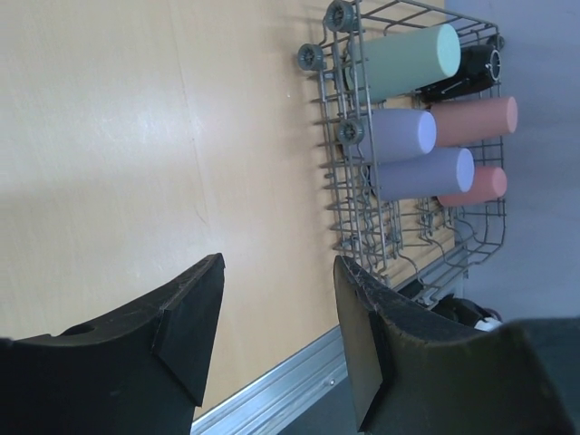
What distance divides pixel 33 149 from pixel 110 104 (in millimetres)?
70

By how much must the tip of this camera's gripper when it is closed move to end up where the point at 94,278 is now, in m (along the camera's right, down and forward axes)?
(-0.164, 0.032, 0.153)

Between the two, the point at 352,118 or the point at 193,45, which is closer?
the point at 193,45

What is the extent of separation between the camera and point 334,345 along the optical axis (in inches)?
20.90

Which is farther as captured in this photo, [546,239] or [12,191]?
[546,239]

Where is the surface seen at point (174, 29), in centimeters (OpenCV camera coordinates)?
(-11.2, -18.3, 33.3)

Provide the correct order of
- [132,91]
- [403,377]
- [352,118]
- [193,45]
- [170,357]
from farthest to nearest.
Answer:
1. [352,118]
2. [193,45]
3. [132,91]
4. [170,357]
5. [403,377]

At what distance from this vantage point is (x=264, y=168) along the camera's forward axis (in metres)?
0.419

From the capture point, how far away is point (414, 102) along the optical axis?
0.635 metres

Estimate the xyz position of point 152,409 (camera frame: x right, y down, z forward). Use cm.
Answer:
(-3.2, 4.2, 7.9)

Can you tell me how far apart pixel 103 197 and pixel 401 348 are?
11.95 inches

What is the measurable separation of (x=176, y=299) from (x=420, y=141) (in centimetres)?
40.3

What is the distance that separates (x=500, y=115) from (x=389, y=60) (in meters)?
0.255

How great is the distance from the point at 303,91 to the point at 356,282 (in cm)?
38.8

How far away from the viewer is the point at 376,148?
466mm

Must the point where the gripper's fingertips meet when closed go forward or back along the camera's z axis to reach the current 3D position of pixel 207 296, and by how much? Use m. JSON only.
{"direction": "back", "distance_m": 0.022}

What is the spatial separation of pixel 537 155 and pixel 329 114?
1.531 ft

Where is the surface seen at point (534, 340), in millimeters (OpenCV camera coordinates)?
(23, 11, 34)

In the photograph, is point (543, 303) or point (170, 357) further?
point (543, 303)

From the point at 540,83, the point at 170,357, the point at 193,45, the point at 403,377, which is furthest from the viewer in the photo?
the point at 540,83

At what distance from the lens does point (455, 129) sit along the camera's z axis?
2.036 feet

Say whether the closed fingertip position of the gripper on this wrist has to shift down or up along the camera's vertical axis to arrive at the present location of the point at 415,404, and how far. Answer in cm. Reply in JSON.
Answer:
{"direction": "down", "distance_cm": 1.6}

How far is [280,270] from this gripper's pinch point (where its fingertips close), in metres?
0.301

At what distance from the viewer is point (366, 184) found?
54.2 cm

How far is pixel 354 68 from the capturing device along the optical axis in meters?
0.396

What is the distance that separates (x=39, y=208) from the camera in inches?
10.72

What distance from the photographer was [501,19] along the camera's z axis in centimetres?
66.4
